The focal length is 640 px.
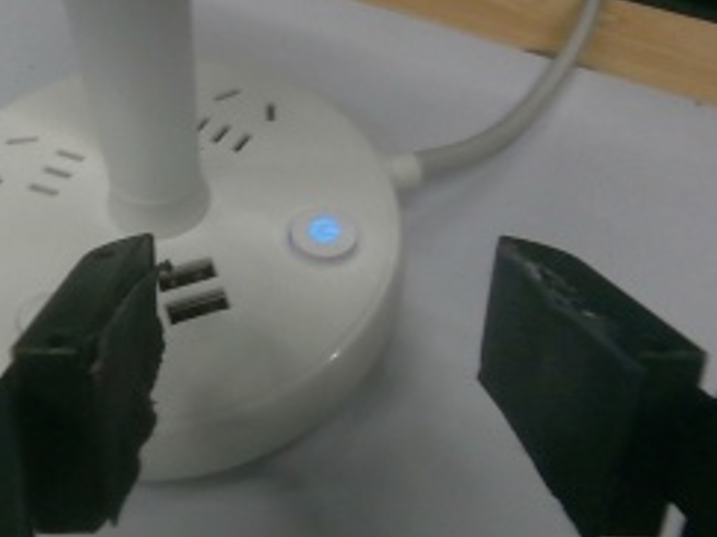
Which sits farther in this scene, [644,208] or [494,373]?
[644,208]

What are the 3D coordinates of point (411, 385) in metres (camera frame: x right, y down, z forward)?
(0.012, 0.029, 0.163)

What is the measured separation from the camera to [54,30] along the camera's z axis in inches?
9.00

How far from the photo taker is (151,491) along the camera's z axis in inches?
5.37

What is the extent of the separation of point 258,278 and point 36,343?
2.97 inches

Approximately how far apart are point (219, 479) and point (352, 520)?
1.18 inches

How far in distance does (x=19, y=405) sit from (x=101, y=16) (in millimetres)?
67

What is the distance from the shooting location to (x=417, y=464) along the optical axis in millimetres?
151

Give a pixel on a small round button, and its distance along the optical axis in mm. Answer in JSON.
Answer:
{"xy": [323, 234], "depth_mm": 147}

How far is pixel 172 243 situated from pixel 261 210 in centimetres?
2.2

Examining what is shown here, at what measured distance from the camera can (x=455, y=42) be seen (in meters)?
0.26

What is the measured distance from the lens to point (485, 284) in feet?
0.61

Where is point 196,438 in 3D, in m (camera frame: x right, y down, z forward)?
(-0.032, 0.033, 0.122)

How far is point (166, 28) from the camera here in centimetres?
10.5

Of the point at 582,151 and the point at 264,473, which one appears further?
the point at 582,151

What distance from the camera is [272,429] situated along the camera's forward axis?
0.425 feet

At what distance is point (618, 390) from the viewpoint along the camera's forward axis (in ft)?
0.24

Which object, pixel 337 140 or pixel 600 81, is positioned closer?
pixel 337 140
